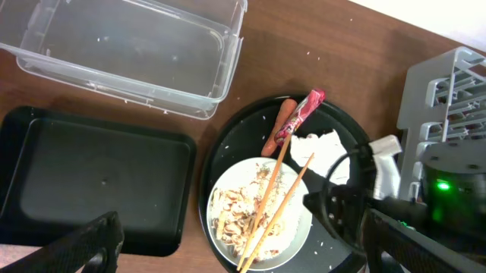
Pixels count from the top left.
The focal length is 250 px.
Q1. For the next grasp on the red wrapper at (301, 114), shift left or shift right?
A1. right

Q2. In the approach direction, what's the distance between the fingertips and the red wrapper at (301, 114) (cm)?
A2. ~35.4 cm

